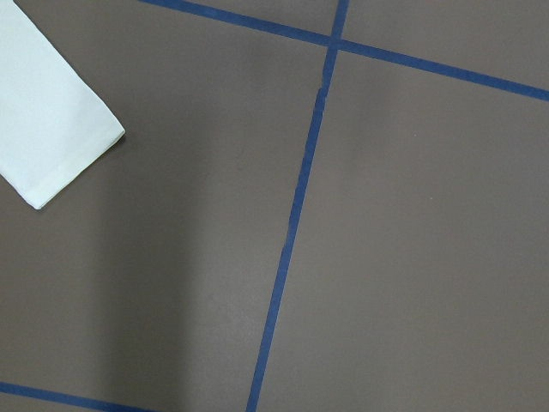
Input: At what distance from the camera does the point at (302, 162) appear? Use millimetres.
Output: 385 mm
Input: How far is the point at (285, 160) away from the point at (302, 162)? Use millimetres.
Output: 17 mm
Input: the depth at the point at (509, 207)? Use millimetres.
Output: 399 mm
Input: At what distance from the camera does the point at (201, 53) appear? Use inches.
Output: 14.7 in
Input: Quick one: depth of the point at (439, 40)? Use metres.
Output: 0.383 m
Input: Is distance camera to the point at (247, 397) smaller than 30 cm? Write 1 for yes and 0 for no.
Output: 0
